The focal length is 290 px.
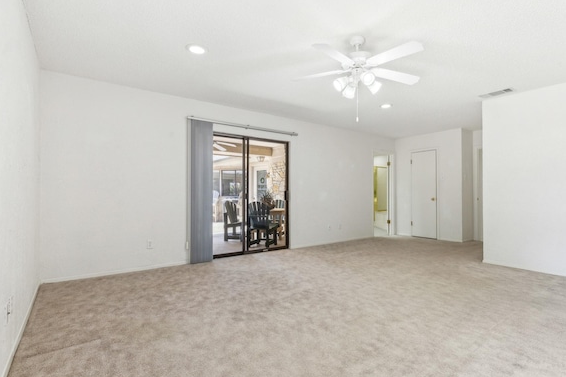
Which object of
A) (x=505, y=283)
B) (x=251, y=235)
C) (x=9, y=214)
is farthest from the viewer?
(x=251, y=235)

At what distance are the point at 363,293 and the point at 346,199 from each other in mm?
3562

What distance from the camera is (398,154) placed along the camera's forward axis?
740 cm

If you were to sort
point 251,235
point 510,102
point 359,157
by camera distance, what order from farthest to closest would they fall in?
point 359,157 → point 251,235 → point 510,102

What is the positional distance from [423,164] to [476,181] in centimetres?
117

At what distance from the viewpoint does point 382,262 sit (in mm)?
4374

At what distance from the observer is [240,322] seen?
240 cm

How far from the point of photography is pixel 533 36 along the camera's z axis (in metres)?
2.52

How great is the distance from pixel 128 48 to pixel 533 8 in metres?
3.53

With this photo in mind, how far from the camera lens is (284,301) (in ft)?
9.36

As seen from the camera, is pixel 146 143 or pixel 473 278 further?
pixel 146 143

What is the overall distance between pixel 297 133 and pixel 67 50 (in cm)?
358

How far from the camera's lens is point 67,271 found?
3.64 metres

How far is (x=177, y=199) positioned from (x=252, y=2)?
9.81ft

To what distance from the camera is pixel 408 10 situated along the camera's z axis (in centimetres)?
221

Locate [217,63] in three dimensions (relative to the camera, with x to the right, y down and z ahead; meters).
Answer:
(-0.71, -1.37, 3.28)

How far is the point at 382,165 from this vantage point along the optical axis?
27.5 ft

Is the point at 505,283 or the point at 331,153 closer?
the point at 505,283

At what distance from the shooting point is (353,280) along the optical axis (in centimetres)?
350

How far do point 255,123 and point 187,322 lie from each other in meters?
3.56

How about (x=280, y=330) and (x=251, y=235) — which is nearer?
(x=280, y=330)

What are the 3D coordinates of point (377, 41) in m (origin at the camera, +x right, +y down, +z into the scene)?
(0.87, -1.35, 2.66)

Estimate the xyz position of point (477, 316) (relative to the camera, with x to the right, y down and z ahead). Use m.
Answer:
(1.68, 1.10, 2.41)
